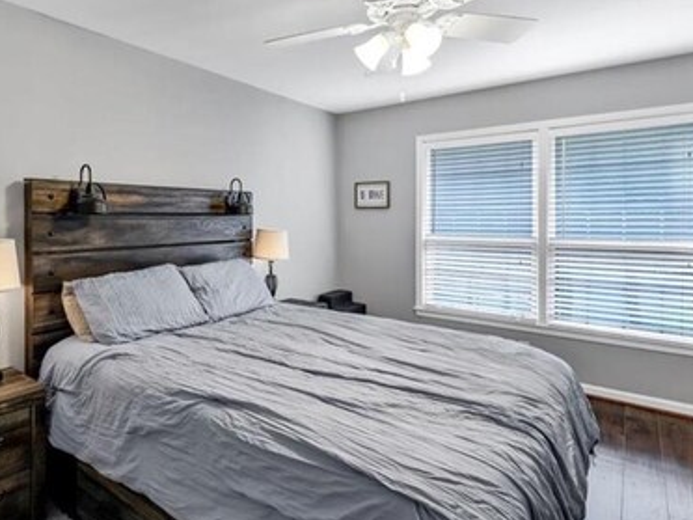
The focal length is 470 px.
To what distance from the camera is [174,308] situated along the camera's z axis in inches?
106

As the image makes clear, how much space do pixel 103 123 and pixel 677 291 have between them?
4.06 meters

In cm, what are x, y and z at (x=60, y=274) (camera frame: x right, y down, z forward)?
(-161, 9, 242)

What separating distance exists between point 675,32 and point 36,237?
3.93 metres

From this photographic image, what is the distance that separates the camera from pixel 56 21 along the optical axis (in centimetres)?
233

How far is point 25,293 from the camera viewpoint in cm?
229

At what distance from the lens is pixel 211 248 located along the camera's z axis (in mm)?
3416

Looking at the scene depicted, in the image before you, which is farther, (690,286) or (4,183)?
(690,286)

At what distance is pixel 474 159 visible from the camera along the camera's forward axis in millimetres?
4429

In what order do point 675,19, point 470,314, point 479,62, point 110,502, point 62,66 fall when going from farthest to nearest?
1. point 470,314
2. point 479,62
3. point 675,19
4. point 62,66
5. point 110,502

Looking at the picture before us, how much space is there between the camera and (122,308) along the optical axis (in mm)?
2436

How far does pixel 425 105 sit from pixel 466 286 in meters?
1.71

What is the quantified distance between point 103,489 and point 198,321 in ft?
3.48

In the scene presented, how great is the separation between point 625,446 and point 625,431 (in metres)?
0.25

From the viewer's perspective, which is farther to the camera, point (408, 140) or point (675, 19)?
point (408, 140)

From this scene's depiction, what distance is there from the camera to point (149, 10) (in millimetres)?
2303

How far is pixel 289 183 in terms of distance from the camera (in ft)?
14.3

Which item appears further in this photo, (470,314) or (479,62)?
(470,314)

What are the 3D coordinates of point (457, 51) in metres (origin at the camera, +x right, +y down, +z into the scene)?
(0.71, -1.42, 3.25)

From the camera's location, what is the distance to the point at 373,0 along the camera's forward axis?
6.34ft

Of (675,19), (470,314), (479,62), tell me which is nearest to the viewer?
(675,19)

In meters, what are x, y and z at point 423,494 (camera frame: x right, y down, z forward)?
(0.17, 0.57, 1.28)

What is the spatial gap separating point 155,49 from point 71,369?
2081 mm
